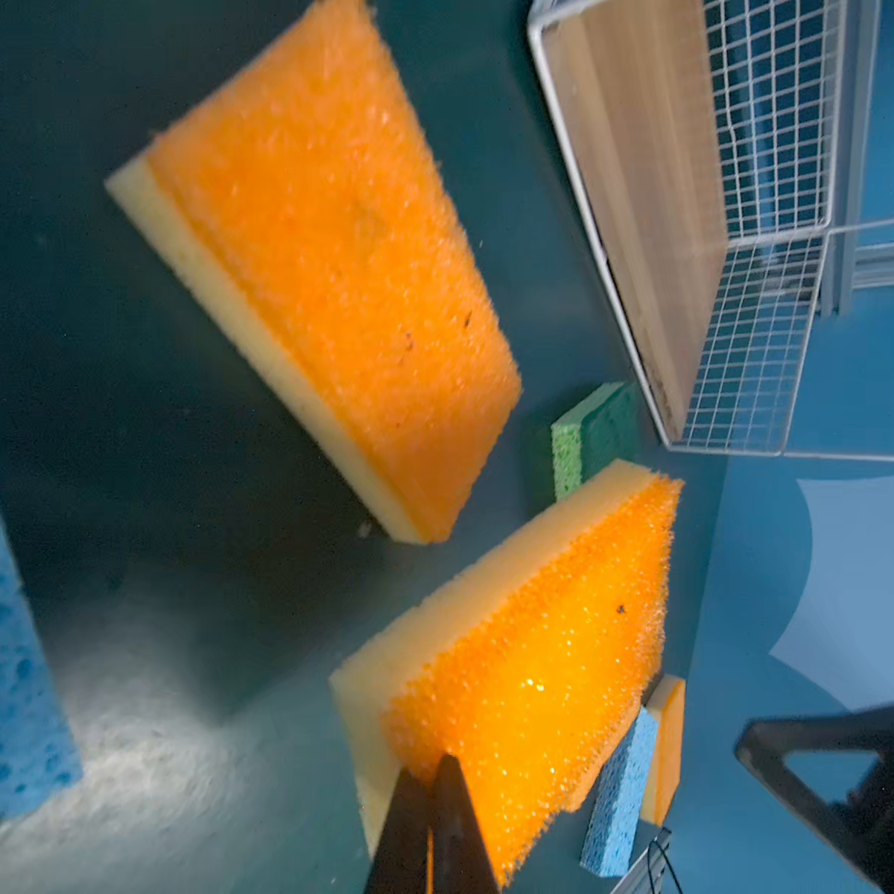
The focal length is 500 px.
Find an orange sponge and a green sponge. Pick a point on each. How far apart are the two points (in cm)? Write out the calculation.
Orange sponge: pixel (504, 678), depth ≈ 10.4 cm
Green sponge: pixel (594, 433), depth ≈ 24.2 cm
Difference across the image ≈ 8.6 cm
Depth difference = 24.2 − 10.4 = 13.8 cm
Straight-line distance = √(difference across the image² + depth difference²) = √(8.6² + 13.8²) = 16.3 cm
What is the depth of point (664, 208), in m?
0.298
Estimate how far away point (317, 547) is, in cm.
14.8
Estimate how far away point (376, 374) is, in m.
0.128
